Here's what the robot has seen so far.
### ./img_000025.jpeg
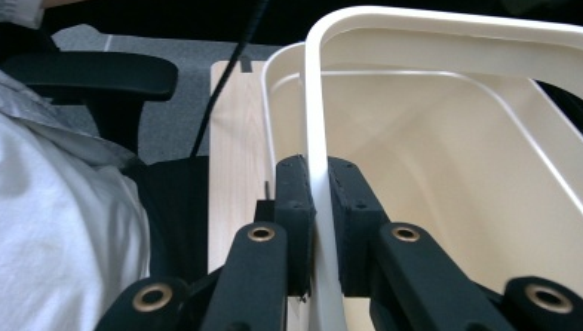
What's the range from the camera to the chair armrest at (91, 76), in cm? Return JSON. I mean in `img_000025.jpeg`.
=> {"value_cm": 47.0}
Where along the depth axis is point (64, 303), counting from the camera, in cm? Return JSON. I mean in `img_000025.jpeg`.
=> {"value_cm": 30.0}
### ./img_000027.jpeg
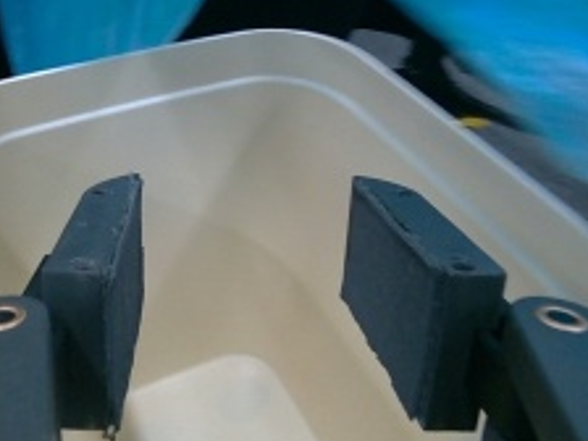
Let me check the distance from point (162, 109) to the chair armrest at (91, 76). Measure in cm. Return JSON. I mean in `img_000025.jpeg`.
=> {"value_cm": 89.5}
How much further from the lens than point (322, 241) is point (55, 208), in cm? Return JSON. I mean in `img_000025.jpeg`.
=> {"value_cm": 23.0}
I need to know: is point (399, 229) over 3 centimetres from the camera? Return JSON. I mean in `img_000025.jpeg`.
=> {"value": true}
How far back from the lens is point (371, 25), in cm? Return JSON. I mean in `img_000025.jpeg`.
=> {"value_cm": 17.4}
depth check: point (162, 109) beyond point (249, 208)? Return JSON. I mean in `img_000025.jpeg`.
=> {"value": true}
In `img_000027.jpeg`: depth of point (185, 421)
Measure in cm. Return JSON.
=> {"value_cm": 34.5}
